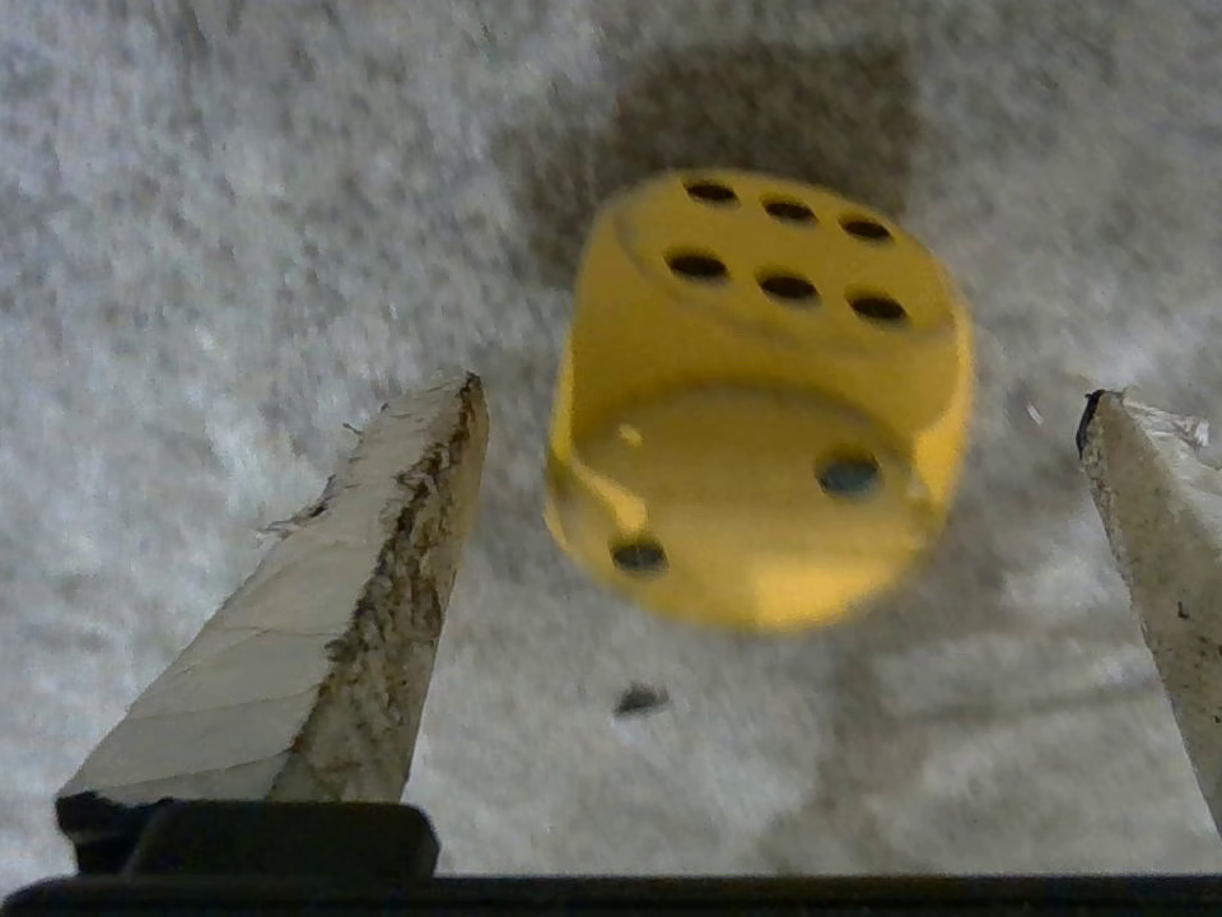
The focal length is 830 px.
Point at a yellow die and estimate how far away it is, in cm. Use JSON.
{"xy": [768, 383], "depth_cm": 9.6}
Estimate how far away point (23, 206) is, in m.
0.139
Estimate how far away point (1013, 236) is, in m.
0.136
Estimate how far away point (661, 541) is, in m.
0.107
